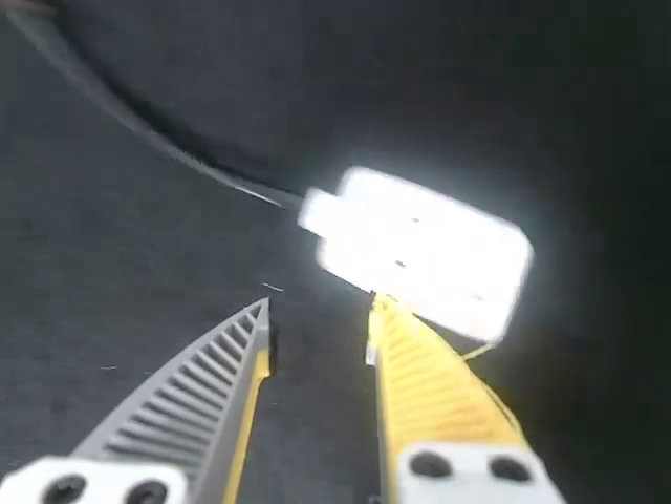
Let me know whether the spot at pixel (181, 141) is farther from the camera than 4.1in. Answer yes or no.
Yes
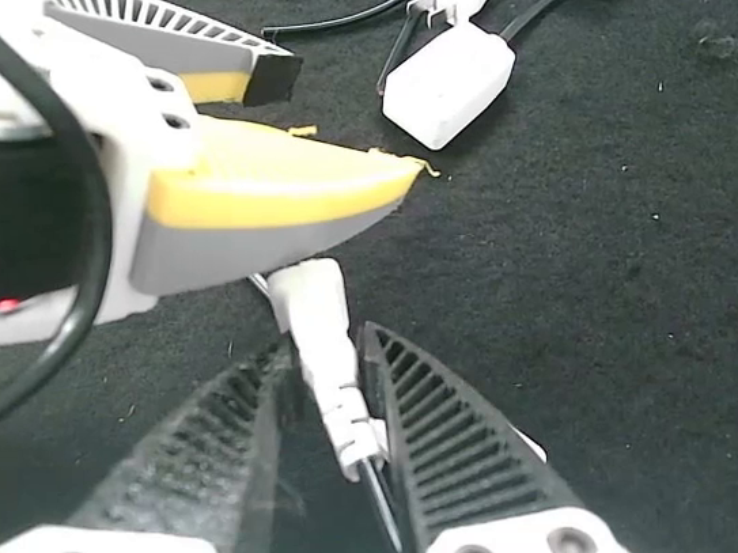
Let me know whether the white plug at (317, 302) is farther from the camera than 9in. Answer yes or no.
No
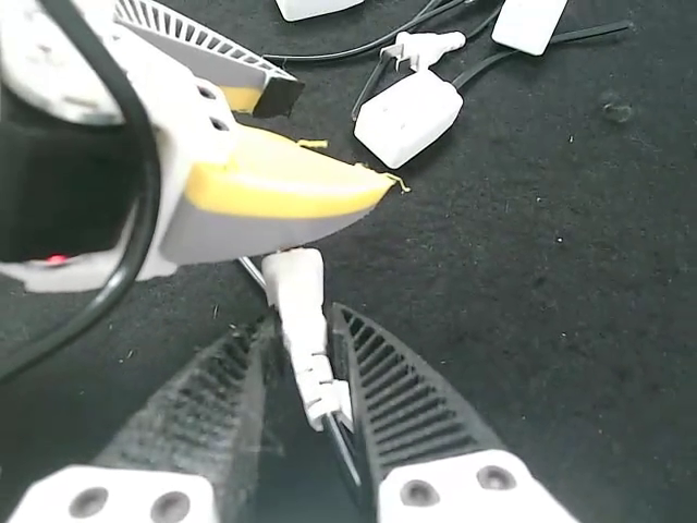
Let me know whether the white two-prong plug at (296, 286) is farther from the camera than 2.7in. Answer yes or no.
Yes
